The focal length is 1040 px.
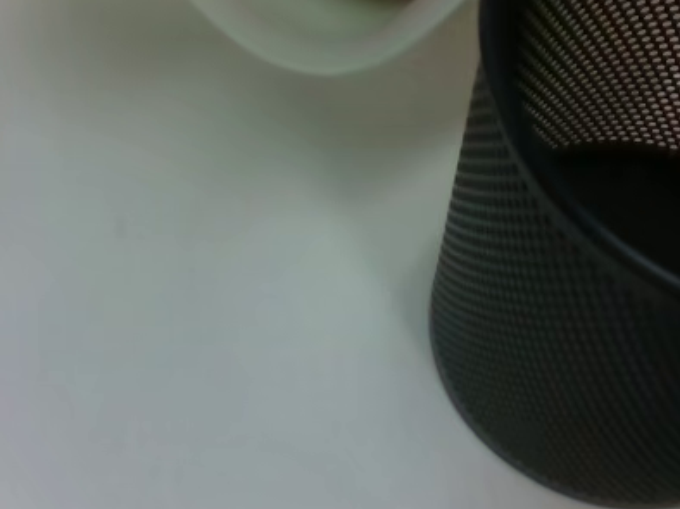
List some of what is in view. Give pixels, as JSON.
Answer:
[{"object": "pen holder", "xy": [670, 268]}]

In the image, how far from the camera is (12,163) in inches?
9.51

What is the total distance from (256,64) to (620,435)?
0.132 m

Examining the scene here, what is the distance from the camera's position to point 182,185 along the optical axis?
239 mm

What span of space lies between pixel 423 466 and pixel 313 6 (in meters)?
0.117

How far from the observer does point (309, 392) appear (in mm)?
218

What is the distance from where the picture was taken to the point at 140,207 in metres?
0.236

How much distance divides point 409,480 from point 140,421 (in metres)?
0.057

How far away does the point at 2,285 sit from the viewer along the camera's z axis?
0.751 feet

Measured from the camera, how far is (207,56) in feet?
0.831

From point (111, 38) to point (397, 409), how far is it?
0.115 meters

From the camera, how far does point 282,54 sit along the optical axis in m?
0.194

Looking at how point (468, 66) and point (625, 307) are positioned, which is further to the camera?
point (468, 66)

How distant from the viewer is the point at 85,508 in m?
0.208

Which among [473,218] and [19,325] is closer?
[473,218]

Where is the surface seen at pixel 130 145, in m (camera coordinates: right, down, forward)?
(-0.049, -0.025, 0.243)

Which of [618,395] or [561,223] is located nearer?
[561,223]

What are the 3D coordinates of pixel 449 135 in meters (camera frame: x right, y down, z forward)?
(0.025, -0.028, 0.243)
